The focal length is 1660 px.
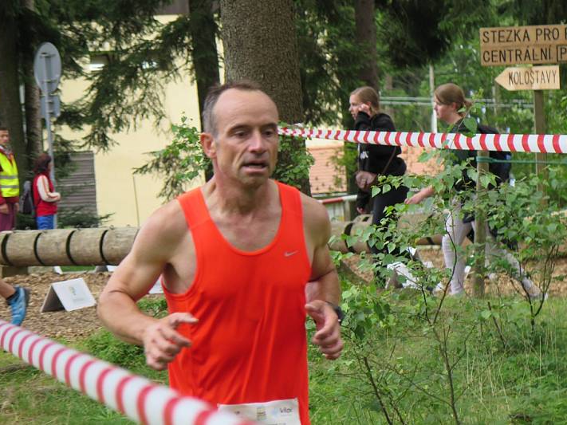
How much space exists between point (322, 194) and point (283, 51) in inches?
1083

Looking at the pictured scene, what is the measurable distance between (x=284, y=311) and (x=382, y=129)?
9109mm

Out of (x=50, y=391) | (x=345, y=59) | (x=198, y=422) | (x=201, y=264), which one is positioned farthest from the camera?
(x=345, y=59)

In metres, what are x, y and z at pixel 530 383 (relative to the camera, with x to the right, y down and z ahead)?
(1.29, 0.89, 8.67)

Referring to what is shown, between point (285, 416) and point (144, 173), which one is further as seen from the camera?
point (144, 173)

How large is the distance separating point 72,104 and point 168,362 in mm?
27355

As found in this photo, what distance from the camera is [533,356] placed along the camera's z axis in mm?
9510

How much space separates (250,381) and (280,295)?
27cm

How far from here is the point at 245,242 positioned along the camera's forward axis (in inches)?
189

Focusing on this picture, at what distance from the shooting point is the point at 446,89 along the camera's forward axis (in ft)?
41.7

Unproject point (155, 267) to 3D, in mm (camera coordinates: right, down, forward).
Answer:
(-382, 164, 4936)

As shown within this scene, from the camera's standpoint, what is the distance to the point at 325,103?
26.5m

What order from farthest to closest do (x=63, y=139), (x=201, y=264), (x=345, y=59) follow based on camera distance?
1. (x=63, y=139)
2. (x=345, y=59)
3. (x=201, y=264)

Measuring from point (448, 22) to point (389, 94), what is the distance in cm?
3913

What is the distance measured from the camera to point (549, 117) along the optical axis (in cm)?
2318

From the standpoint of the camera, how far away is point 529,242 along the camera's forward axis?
9424mm

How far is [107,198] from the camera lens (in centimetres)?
5601

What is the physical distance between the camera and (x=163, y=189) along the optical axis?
2736cm

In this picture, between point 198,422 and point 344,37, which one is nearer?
point 198,422

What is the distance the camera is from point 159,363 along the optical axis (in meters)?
4.26

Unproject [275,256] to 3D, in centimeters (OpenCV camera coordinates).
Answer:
(-2, 13, 480)

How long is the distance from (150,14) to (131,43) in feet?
4.60

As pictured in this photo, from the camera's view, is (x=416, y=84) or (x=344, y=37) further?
(x=416, y=84)
